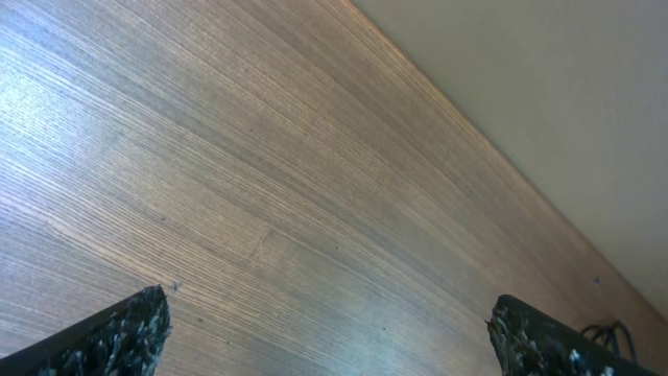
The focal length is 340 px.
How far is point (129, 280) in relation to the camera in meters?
0.303

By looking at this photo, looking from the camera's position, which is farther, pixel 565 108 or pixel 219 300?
pixel 565 108

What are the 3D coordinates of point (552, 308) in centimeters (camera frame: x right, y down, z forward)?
(37.4, 20.5, 57.5)

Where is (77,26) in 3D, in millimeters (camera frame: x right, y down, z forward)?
(-225, -142, 293)

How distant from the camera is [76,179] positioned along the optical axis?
28.8cm

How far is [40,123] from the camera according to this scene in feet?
0.915

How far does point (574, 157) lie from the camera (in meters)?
0.463

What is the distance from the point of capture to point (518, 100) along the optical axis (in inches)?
16.85

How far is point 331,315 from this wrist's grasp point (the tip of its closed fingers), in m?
0.316

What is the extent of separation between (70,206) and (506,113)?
503 mm

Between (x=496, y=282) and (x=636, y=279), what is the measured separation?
14.97 inches

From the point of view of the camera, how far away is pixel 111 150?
0.986 feet

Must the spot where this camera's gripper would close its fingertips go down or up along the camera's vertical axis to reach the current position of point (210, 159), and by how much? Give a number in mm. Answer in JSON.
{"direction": "up", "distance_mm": 63}

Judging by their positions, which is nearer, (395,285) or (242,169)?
(242,169)

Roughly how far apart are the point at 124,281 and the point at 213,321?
89 millimetres

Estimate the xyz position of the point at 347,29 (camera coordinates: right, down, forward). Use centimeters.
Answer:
(1.5, -19.5, 41.4)

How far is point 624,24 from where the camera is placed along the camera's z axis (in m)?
0.296

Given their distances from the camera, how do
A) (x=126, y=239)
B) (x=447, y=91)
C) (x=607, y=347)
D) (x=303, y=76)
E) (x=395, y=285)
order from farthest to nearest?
(x=607, y=347) > (x=447, y=91) > (x=395, y=285) > (x=303, y=76) > (x=126, y=239)

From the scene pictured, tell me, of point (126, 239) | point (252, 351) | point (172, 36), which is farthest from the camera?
point (252, 351)

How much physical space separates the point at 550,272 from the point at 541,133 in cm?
26.5

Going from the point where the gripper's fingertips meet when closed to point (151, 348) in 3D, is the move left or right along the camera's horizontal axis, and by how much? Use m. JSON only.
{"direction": "left", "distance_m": 0.046}

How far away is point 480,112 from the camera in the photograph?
47.8 centimetres

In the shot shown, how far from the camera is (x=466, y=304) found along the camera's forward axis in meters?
0.485

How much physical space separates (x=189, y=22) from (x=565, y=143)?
1.577ft

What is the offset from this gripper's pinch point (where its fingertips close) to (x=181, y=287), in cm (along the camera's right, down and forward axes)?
(-14.6, 6.1, 22.6)

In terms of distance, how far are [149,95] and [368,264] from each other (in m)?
0.298

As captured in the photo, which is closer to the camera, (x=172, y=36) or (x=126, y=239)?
(x=126, y=239)
